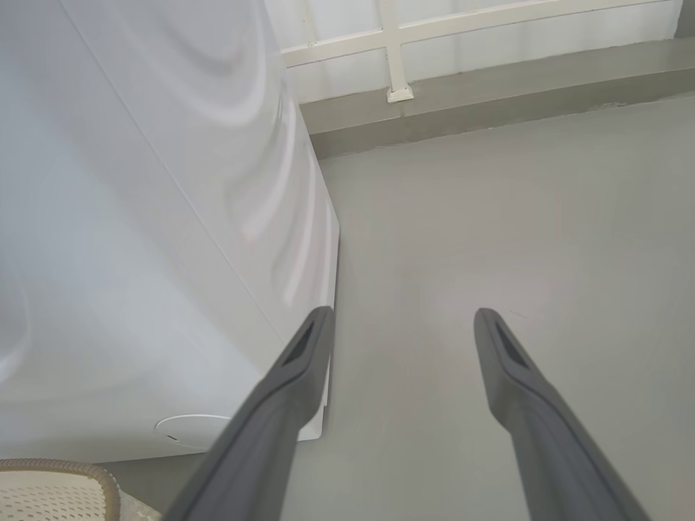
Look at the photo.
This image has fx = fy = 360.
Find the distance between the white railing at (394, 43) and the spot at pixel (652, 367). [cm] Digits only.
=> 82.6
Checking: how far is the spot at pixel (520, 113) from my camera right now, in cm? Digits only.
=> 88.0
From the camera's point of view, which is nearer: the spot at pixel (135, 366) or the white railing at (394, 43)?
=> spot at pixel (135, 366)
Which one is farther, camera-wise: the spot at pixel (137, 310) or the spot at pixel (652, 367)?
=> spot at pixel (652, 367)
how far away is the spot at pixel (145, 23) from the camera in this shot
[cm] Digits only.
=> 23.1
